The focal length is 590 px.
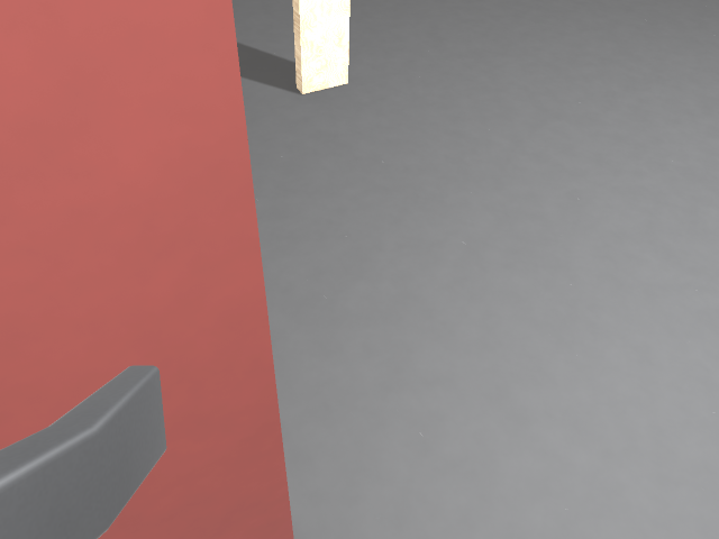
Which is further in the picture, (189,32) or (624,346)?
(624,346)

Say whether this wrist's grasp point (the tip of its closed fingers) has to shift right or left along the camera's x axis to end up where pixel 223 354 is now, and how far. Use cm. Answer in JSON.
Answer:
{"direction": "left", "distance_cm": 14.3}

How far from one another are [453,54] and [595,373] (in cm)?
146.7

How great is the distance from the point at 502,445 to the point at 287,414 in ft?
1.341

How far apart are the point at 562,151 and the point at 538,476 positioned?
1.090m

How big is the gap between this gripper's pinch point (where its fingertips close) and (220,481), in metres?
0.651

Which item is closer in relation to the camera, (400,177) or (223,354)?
(223,354)

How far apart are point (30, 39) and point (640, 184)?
66.91 inches

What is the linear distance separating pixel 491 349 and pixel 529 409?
0.153 meters

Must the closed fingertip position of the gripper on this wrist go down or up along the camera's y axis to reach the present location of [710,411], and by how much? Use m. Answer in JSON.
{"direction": "down", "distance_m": 0.254}

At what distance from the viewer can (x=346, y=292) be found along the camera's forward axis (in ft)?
4.428

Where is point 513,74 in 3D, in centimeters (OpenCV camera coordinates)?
(56.4, -71.2, 214.2)

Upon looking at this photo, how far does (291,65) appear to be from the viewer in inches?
83.88

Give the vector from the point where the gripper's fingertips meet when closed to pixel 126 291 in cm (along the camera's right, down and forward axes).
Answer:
(-19.1, -1.0, 33.0)

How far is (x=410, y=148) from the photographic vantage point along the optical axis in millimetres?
1777

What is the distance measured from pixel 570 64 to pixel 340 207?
1.227m

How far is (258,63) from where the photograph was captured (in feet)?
7.002

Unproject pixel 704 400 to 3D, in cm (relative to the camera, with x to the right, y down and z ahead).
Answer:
(69.3, 26.2, 117.6)

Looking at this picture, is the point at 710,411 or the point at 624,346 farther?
the point at 624,346

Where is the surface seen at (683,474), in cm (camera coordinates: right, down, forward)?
(58.7, 37.1, 106.3)

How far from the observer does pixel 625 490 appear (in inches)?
40.85

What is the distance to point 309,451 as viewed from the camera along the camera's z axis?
1.068m

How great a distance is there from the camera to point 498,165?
1730 millimetres

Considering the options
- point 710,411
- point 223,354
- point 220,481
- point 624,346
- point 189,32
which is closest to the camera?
point 189,32

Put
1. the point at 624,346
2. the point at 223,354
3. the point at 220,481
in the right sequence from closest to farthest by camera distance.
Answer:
the point at 223,354 → the point at 220,481 → the point at 624,346

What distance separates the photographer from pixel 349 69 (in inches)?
83.79

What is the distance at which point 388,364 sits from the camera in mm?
1211
